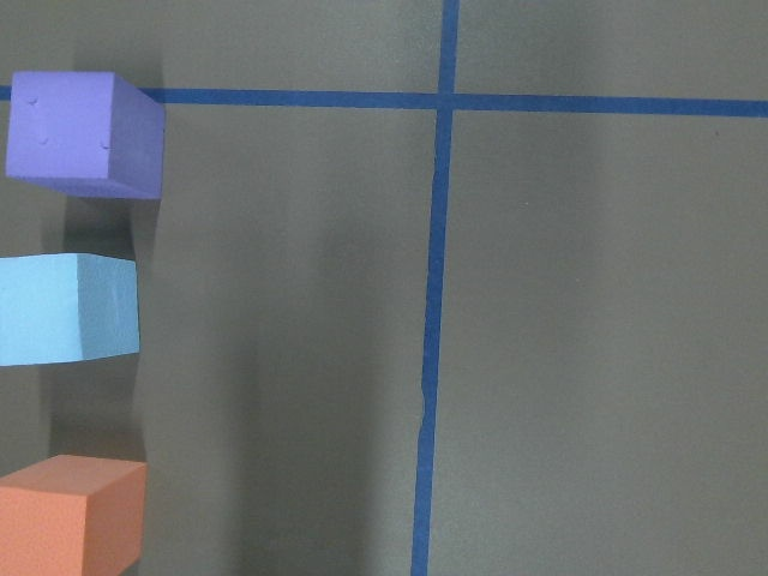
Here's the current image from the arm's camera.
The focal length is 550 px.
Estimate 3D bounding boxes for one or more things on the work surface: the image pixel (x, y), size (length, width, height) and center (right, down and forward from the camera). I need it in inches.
- purple cube: [71, 133]; [2.5, 2.5, 2.3]; [-6.9, -3.4, 13.2] in

